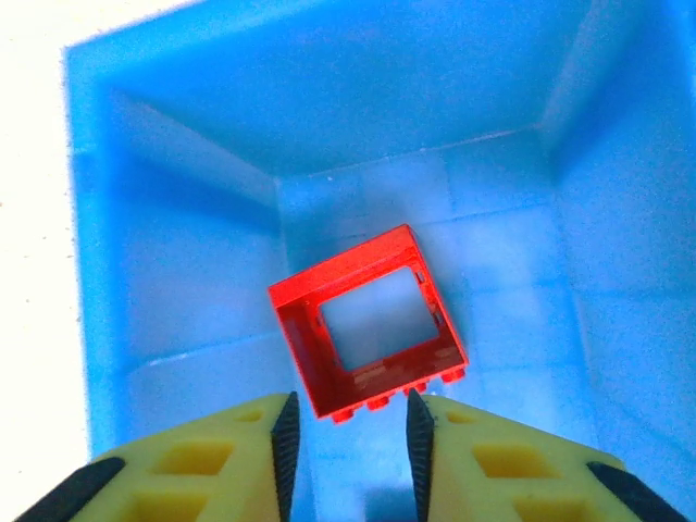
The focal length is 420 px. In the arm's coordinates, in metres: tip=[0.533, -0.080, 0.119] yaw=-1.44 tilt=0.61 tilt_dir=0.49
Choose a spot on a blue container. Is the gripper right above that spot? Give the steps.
Blue container: pixel (174, 216)
Going straight down, the gripper lands at: (403, 362)
Gap right in the picture: about -0.064 m
Gap up in the picture: about 0.052 m
Picture right, in the arm's axes = (cos(yaw), sin(yaw)) = (cos(-1.44), sin(-1.44)) = (0.130, -0.991)
Picture up, in the arm's axes = (-sin(yaw), cos(yaw)) = (0.991, 0.130)
Move = gap right * picture right + gap up * picture up = -0.064 * (0.130, -0.991) + 0.052 * (0.991, 0.130) = (0.043, 0.070) m
Goal = tip + move = (0.533, -0.080) + (0.043, 0.070) = (0.576, -0.010) m
Distance to move = sqrt(0.043^2 + 0.070^2) = 0.082 m
Lined up (within 0.02 m)? 0.082 >= 0.02, so no
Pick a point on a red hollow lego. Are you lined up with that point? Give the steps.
Red hollow lego: pixel (302, 342)
Going straight down, the gripper lands at: (403, 362)
Gap right in the picture: about -0.043 m
Gap up in the picture: about 0.008 m
Picture right, in the arm's axes = (cos(yaw), sin(yaw)) = (cos(-1.44), sin(-1.44)) = (0.130, -0.991)
Picture up, in the arm's axes = (-sin(yaw), cos(yaw)) = (0.991, 0.130)
Move = gap right * picture right + gap up * picture up = -0.043 * (0.130, -0.991) + 0.008 * (0.991, 0.130) = (0.002, 0.044) m
Goal = tip + move = (0.533, -0.080) + (0.002, 0.044) = (0.535, -0.036) m
Distance to move = sqrt(0.002^2 + 0.044^2) = 0.044 m
Lined up (within 0.02 m)? 0.044 >= 0.02, so no
